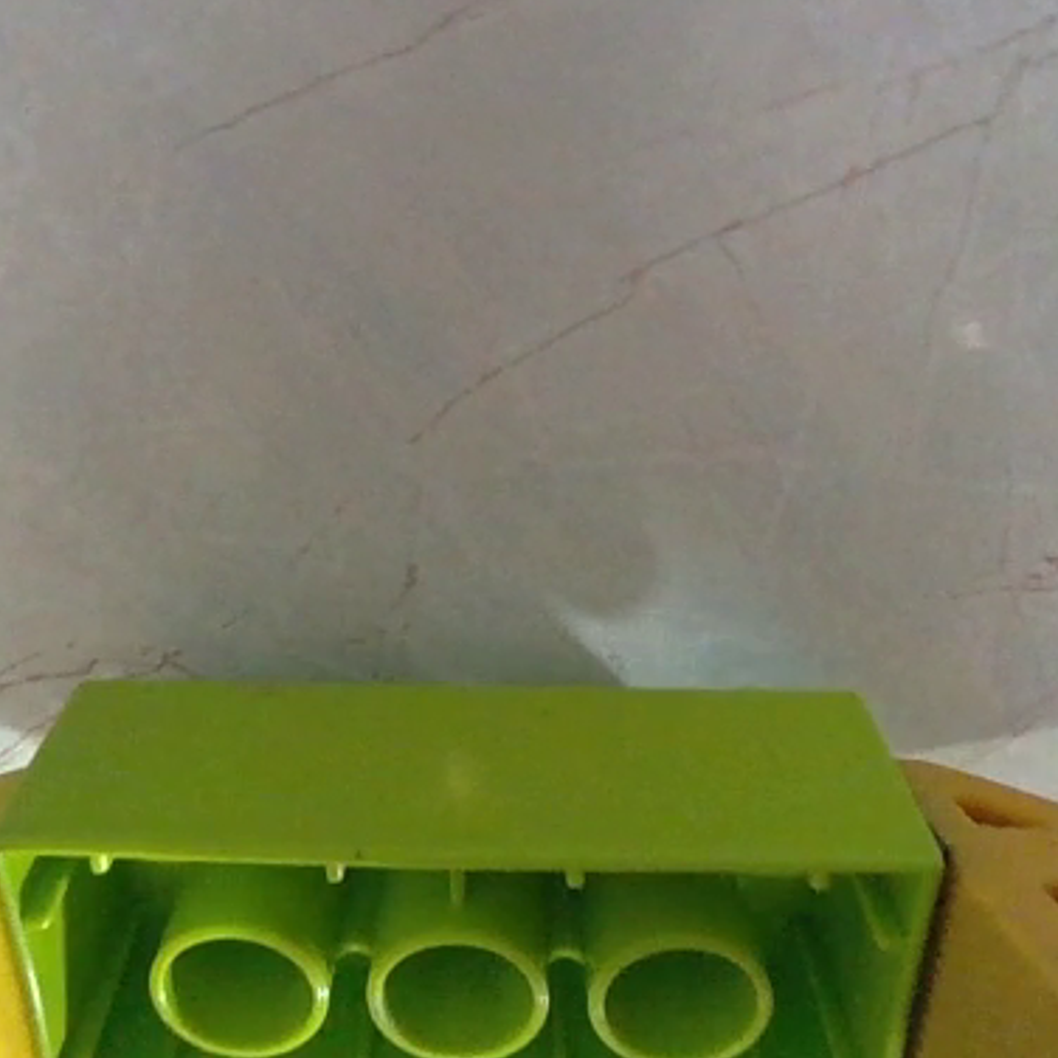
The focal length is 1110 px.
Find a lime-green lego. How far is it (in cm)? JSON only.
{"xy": [308, 887], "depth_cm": 8.2}
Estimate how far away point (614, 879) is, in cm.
8.0
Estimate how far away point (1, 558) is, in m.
0.10
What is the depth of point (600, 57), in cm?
8.0
